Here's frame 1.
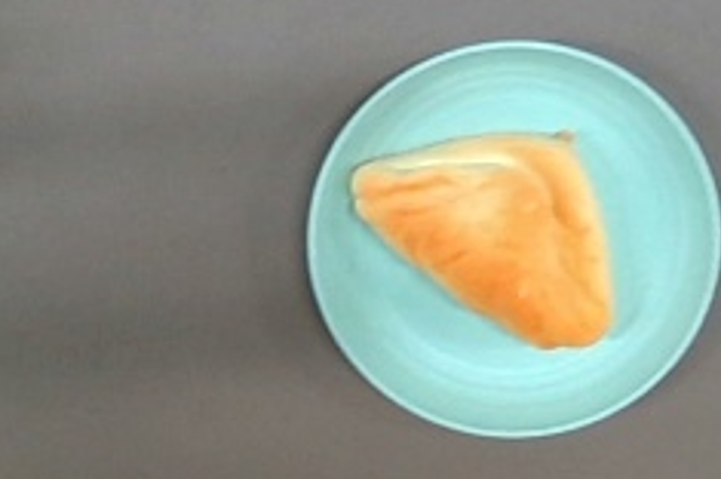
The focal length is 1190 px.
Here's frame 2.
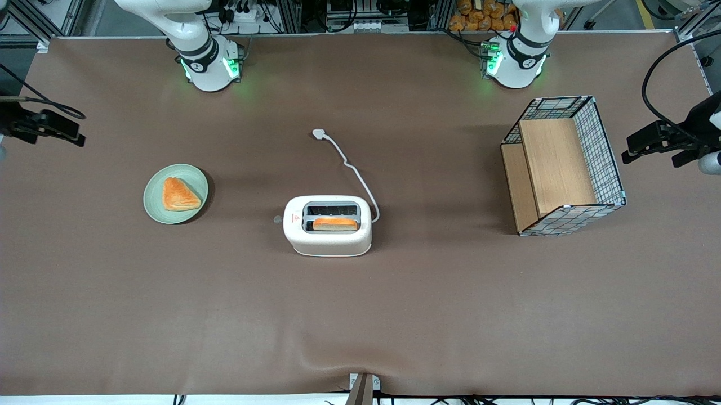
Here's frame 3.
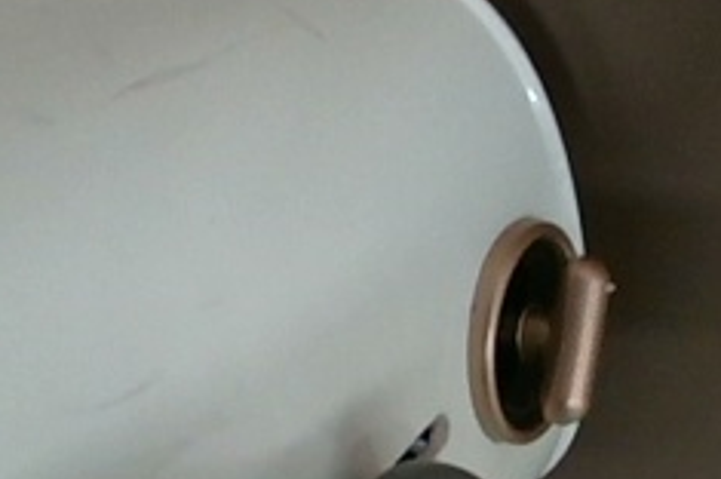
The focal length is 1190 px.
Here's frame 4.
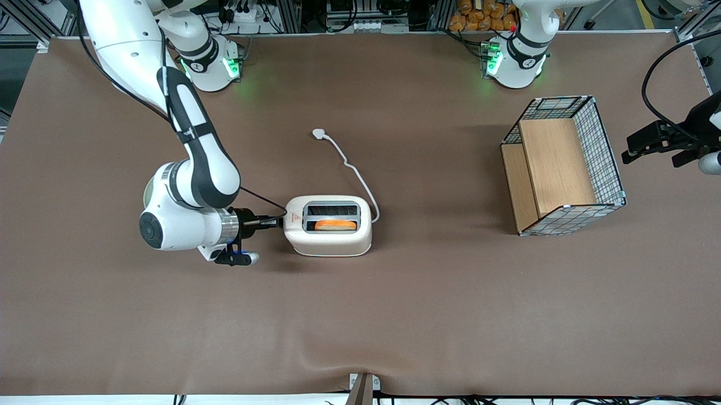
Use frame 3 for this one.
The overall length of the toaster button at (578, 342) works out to 1.5 inches.
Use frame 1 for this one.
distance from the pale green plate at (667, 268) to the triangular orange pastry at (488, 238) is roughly 3.9 inches
